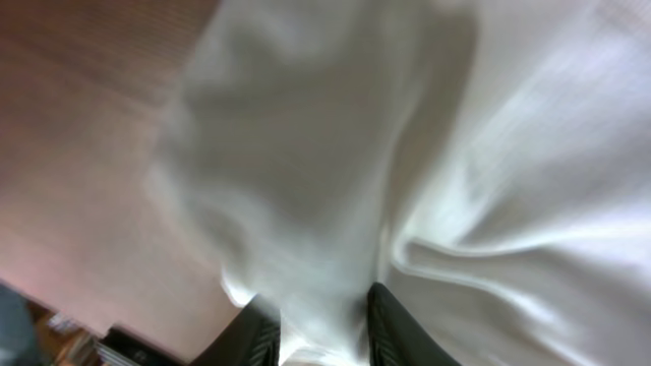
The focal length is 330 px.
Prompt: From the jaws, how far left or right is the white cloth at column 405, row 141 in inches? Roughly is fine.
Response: right by 1 in

